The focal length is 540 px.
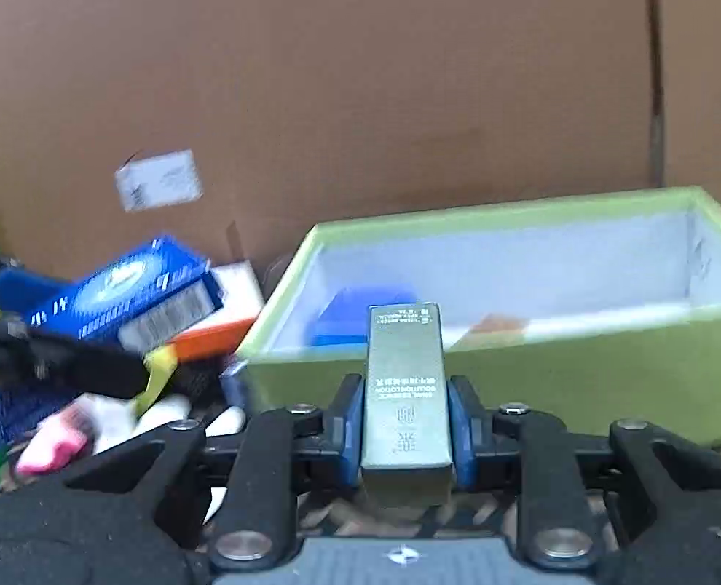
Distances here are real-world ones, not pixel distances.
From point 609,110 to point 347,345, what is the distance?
247 millimetres

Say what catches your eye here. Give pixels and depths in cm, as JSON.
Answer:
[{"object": "cardboard wall", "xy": [411, 19], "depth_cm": 33.7}, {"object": "slim grey-green carton", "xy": [407, 390], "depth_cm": 11.9}]

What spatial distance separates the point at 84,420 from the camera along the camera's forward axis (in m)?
0.323

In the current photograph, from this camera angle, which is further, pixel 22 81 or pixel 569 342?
pixel 22 81

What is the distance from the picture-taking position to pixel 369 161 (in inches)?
15.45

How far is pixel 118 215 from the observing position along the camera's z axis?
1.497 ft

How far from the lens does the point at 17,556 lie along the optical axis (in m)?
0.047

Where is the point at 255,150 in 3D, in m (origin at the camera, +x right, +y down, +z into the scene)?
(-0.083, -0.109, 0.404)

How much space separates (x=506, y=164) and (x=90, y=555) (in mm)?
372

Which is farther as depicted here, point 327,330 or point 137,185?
point 137,185

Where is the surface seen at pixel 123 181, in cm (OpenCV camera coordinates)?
(-21.2, -9.5, 43.9)

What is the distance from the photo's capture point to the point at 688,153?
0.337m

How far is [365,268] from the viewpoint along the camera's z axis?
392 millimetres

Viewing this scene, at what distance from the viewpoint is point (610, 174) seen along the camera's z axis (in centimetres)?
36.2

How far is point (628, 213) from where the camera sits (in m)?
0.343

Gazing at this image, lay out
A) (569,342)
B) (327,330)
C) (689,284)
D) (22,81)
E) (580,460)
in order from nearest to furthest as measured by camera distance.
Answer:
(580,460)
(569,342)
(327,330)
(689,284)
(22,81)

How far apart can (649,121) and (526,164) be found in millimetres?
100

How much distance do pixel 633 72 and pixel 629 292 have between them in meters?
0.164
